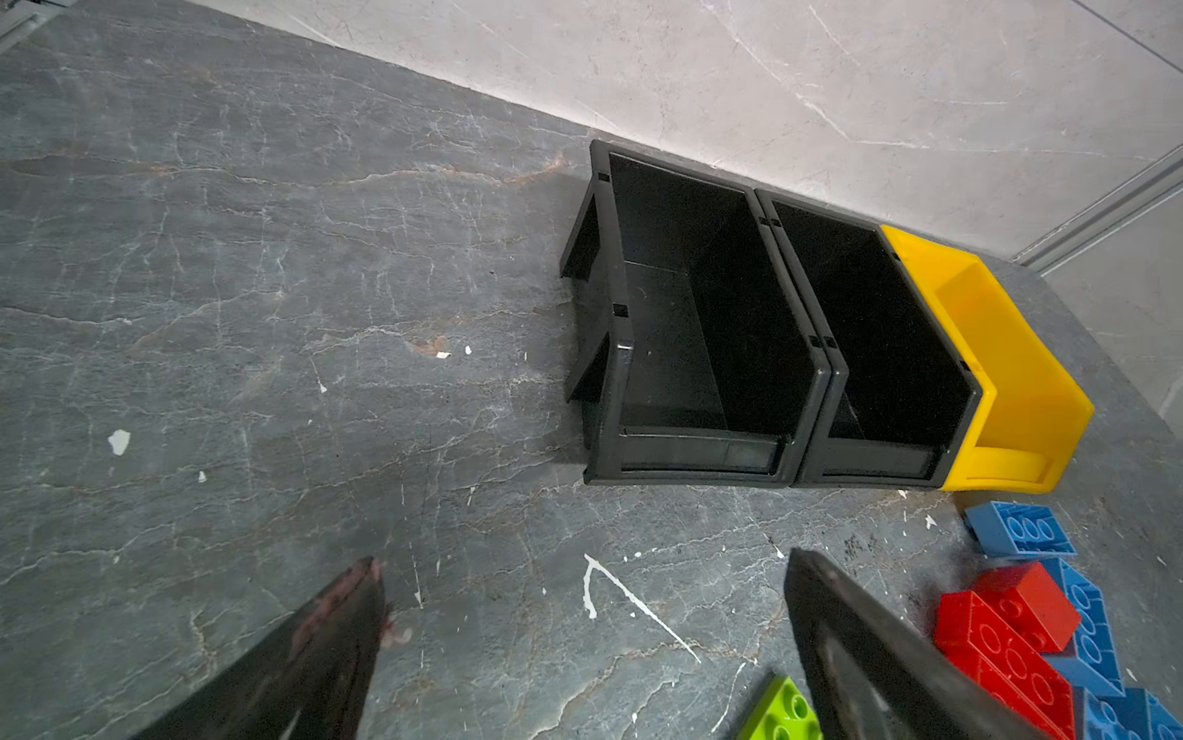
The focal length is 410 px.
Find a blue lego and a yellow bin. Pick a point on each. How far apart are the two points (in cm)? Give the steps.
Blue lego: at (1020, 533), depth ≈ 28.4 cm
Yellow bin: at (1032, 414), depth ≈ 31.0 cm
Gap across the image ≈ 8.1 cm
Depth gap = 31.0 − 28.4 = 2.6 cm
Total distance = √(gap across the image² + depth gap²) = √(8.1² + 2.6²) = 8.5 cm
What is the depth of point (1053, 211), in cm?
60.1
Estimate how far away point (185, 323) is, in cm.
19.8
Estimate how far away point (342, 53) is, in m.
0.34
